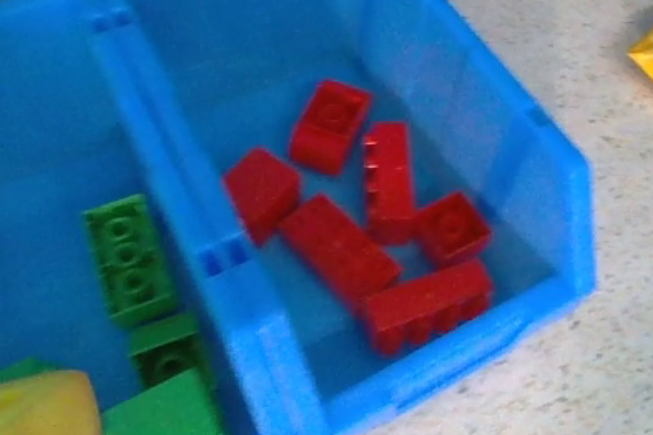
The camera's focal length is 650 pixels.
From fingertips to the blue tray at pixel [554, 216], what's the distance? In centimetres, please. Format: JSON
=> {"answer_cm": 21.5}
